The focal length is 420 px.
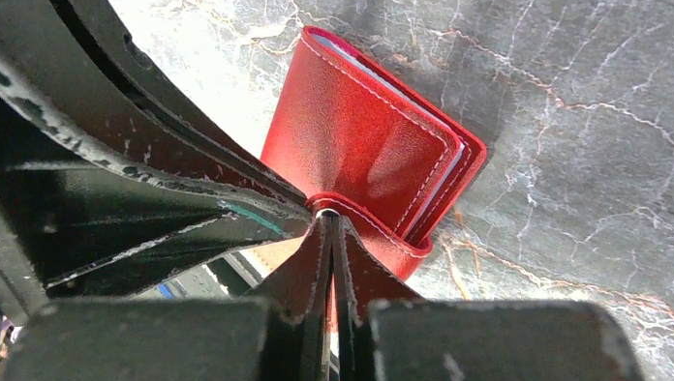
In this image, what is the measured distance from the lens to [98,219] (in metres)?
0.106

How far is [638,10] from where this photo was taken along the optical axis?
9.9cm

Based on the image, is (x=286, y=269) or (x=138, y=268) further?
(x=138, y=268)

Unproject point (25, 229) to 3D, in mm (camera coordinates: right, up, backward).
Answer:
(-61, -8, -82)

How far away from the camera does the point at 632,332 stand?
12.2 cm

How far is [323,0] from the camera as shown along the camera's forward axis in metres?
0.155

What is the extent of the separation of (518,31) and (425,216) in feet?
0.208

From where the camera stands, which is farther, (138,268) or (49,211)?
(138,268)

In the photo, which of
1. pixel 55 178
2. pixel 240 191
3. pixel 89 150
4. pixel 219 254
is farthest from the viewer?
pixel 219 254

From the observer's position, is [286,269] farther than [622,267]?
No

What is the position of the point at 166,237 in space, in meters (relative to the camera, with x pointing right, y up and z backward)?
(-0.046, -0.012, -0.112)

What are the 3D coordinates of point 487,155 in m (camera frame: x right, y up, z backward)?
(0.048, 0.011, -0.133)

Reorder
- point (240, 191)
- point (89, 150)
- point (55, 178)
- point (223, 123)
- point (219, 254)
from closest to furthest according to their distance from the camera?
1. point (89, 150)
2. point (55, 178)
3. point (240, 191)
4. point (219, 254)
5. point (223, 123)

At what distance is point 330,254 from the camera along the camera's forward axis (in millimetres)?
106

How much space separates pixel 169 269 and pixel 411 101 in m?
0.092

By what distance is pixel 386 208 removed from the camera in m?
0.144

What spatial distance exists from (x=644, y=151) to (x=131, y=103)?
4.88 inches

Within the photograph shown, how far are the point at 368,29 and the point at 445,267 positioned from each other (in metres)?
0.091

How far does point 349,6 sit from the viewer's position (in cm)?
14.9

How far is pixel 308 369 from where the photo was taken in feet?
0.175

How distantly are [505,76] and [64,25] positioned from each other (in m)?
0.110

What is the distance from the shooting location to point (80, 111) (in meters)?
0.066

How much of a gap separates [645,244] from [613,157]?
0.025 meters
